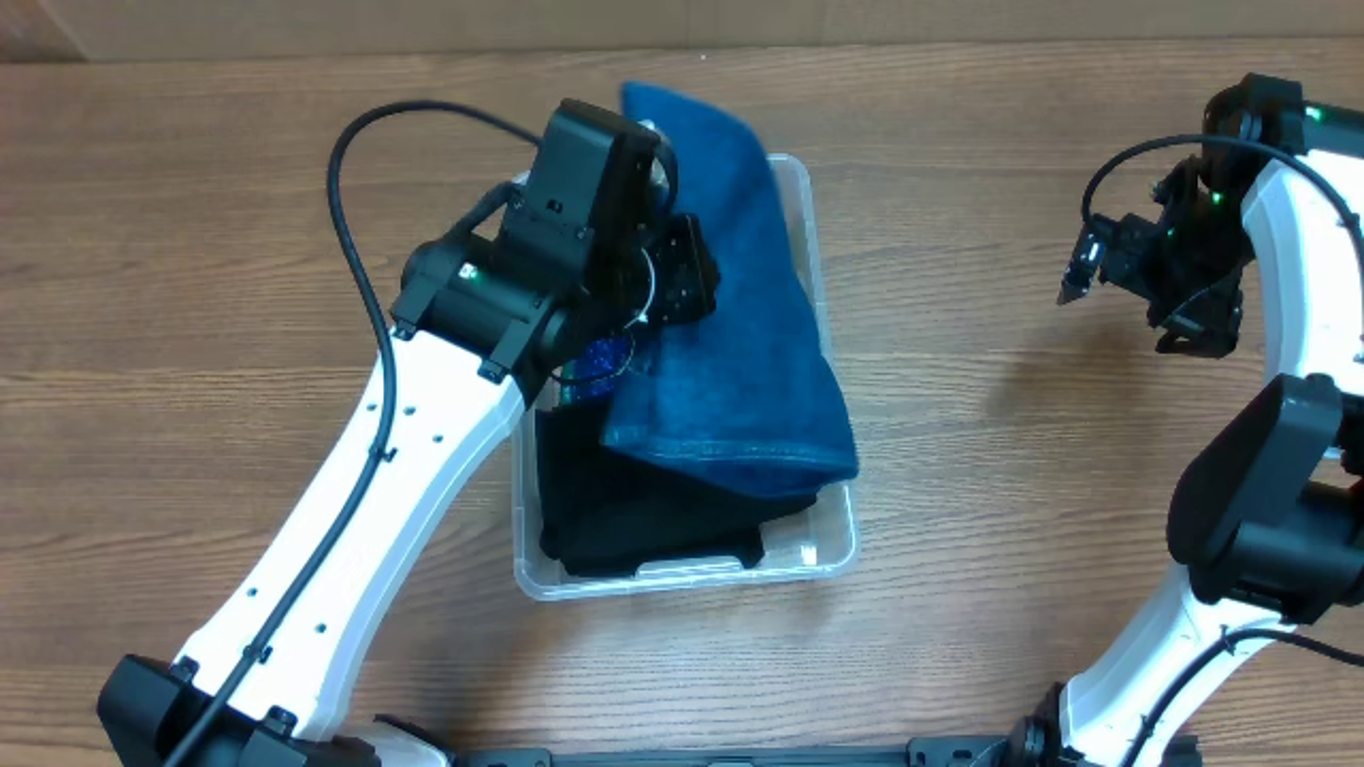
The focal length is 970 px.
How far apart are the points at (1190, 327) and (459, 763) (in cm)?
63.7
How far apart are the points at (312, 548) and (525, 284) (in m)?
0.150
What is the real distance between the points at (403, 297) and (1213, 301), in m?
0.618
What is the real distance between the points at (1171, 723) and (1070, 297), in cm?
33.5
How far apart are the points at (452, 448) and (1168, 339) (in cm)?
65.8
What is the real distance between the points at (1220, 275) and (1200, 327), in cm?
5.8
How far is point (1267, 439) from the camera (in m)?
0.474
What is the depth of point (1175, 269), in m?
0.719
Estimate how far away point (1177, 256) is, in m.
0.711
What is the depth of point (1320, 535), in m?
0.498
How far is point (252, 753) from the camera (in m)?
0.378
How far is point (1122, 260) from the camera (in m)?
0.756
